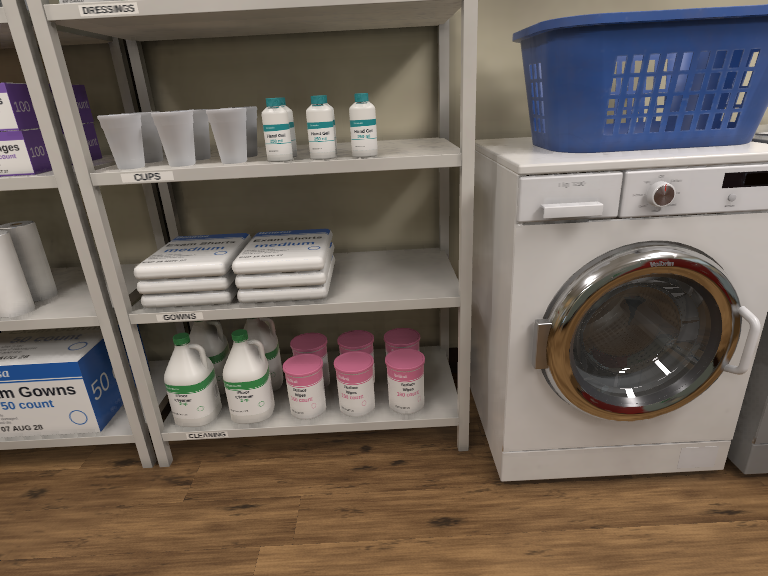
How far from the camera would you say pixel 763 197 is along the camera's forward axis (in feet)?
3.309

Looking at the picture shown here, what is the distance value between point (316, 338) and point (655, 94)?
1.110 metres

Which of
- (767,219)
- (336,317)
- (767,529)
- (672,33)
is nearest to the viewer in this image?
(672,33)

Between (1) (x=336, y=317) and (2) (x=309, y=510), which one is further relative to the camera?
(1) (x=336, y=317)

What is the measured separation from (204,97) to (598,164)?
114.2cm

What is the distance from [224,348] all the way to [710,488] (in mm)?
1429

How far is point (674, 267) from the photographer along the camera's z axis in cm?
101.7

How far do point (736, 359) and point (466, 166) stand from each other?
0.801 metres

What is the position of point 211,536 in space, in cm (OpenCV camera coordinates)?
(-42.8, 61.7, 119.6)

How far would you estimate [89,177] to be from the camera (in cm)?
111.2

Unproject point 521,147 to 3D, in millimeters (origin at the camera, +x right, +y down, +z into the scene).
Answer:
(355, -363, 1245)

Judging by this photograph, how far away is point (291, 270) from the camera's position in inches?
48.64

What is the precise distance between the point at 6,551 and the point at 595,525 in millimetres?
1444

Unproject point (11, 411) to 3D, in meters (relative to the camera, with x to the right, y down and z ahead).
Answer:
(-1.063, 0.352, 1.374)

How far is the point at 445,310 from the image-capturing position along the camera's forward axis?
1.703m

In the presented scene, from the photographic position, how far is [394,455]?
1430 millimetres

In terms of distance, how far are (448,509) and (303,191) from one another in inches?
40.93

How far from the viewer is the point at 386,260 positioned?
1.544 meters

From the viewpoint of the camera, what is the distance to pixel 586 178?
0.986m

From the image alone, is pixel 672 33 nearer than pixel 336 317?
Yes

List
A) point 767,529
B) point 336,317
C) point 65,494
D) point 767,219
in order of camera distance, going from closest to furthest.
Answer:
point 767,219, point 767,529, point 65,494, point 336,317

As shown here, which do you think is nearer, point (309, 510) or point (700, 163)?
point (700, 163)

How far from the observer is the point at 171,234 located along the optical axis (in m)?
1.580
